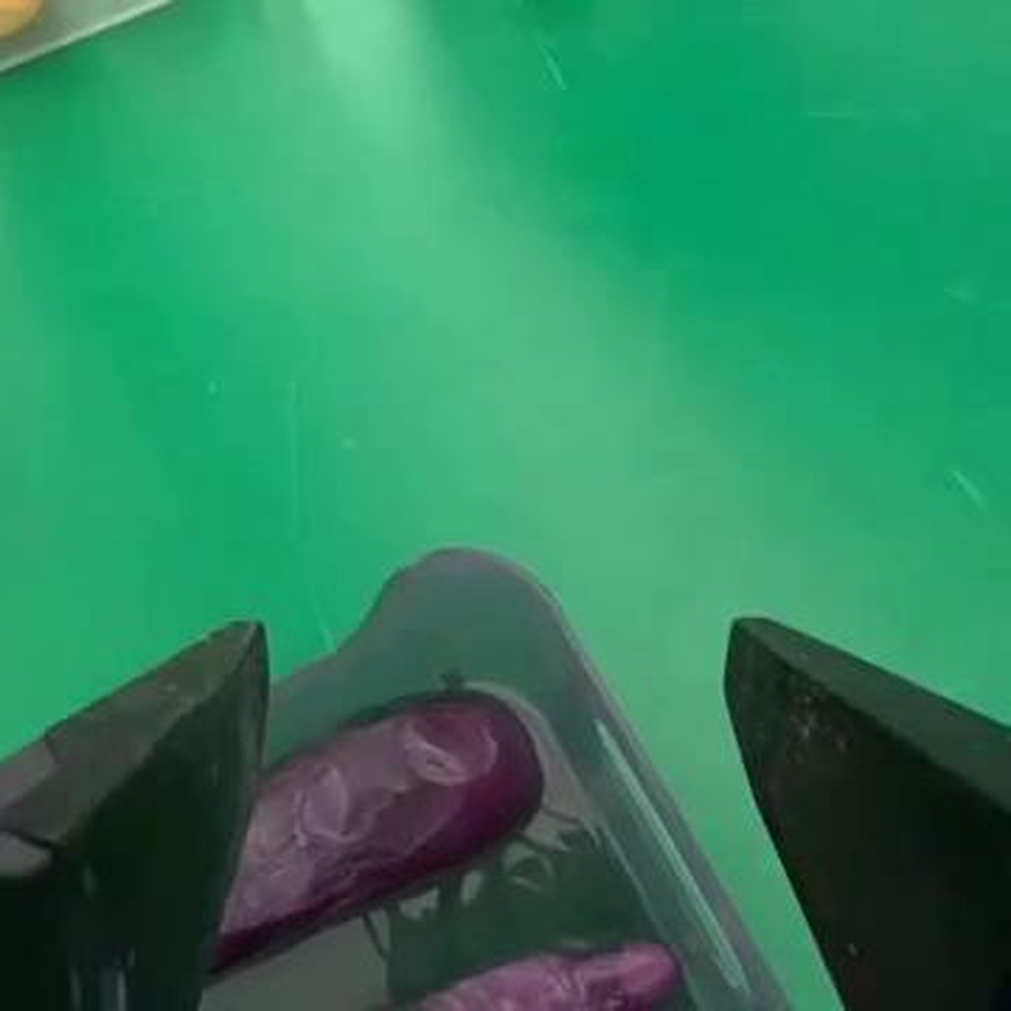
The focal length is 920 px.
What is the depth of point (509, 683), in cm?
22.8
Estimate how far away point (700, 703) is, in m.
0.247
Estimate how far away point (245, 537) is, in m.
0.295
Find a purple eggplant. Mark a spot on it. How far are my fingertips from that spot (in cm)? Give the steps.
Where the fingertips would meet: pixel (523, 659), depth ~ 10.9 cm
Purple eggplant: pixel (411, 790), depth ~ 22.6 cm
Forward = object depth - fingertip depth = 22.6 - 10.9 = 11.7 cm
Right of the fingertips ~ -1.6 cm
Down from the fingertips ~ 5.3 cm
Distance = sqrt(forward**2 + right**2 + down**2) = sqrt(11.7**2 + (-1.6)**2 + 5.3**2) = 12.9 cm
